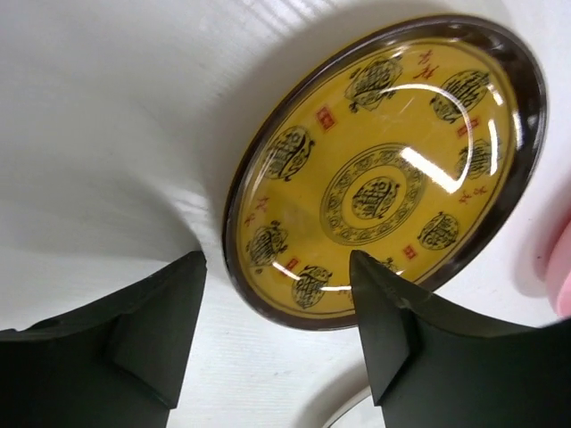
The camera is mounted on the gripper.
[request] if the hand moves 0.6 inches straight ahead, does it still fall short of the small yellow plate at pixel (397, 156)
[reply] Yes.
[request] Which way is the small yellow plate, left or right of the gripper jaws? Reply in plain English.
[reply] Pretty sure it's right.
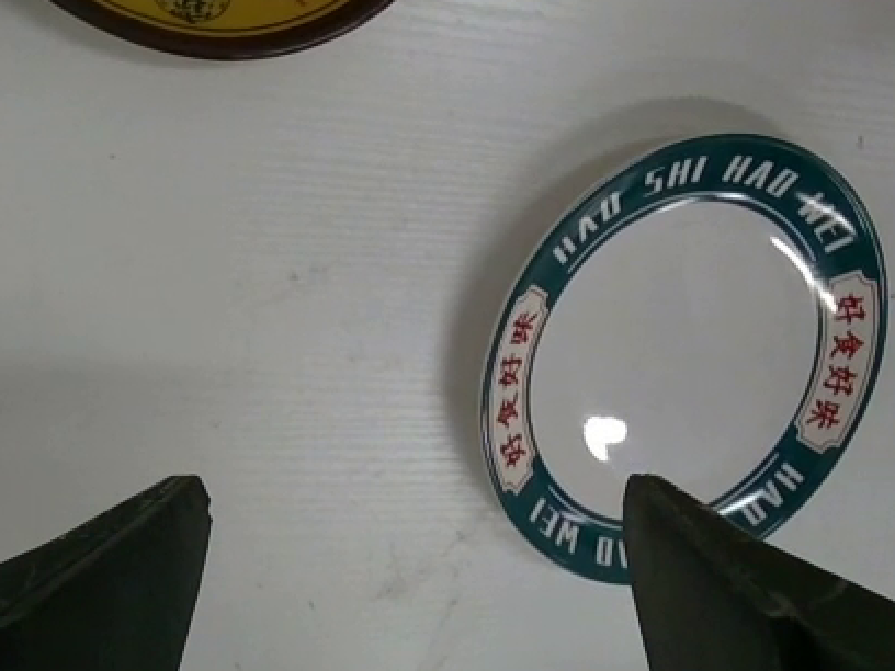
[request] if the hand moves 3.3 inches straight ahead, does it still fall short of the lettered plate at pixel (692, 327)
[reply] Yes.
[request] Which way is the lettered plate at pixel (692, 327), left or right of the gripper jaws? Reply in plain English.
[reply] Pretty sure it's right.
